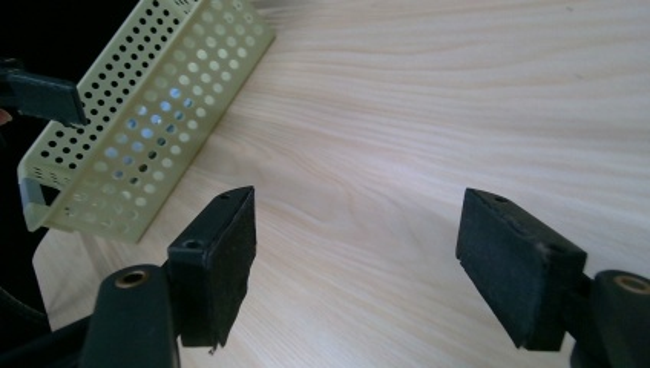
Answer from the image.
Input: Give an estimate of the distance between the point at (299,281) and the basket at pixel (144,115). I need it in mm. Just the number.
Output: 208
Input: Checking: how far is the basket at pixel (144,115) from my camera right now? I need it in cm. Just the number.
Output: 29.5
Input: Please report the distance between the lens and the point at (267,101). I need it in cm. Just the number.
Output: 31.5
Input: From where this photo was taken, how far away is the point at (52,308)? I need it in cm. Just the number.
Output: 38.0
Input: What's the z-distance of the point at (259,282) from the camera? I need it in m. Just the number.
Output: 0.224
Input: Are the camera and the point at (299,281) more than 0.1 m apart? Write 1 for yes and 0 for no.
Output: 1
